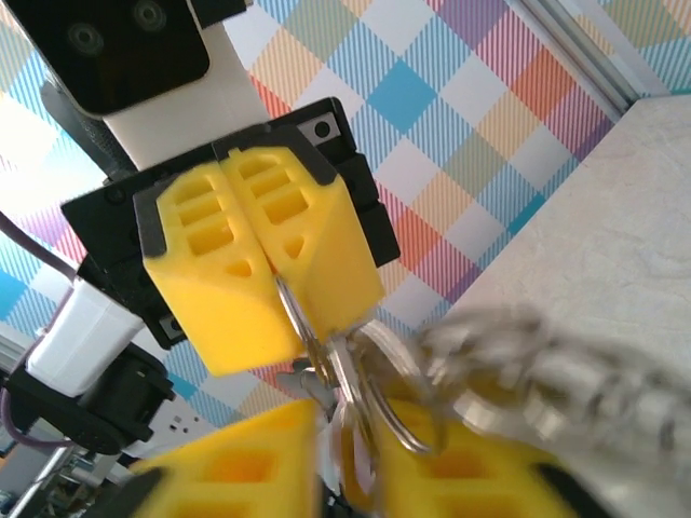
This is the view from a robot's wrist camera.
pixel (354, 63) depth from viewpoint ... 68.4 centimeters
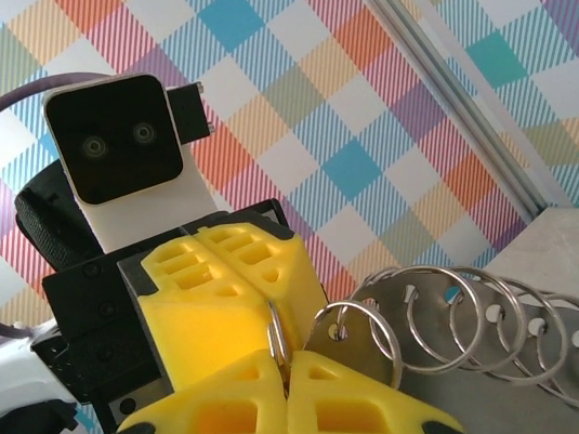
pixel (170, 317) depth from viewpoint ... 10.6 centimeters
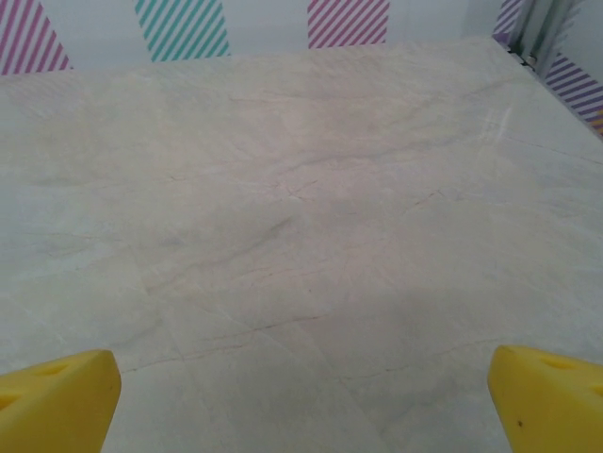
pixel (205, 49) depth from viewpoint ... 40.8 centimeters
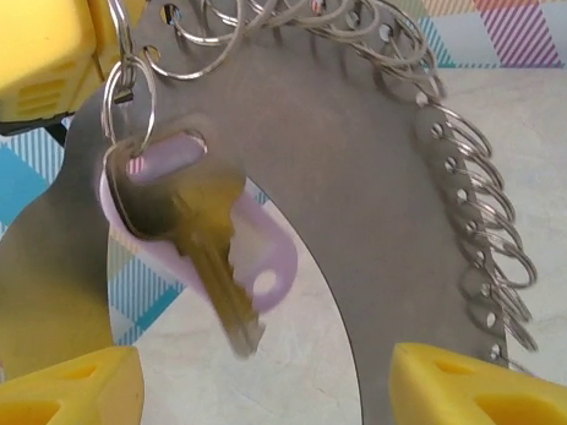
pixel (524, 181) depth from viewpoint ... 51.3 centimeters
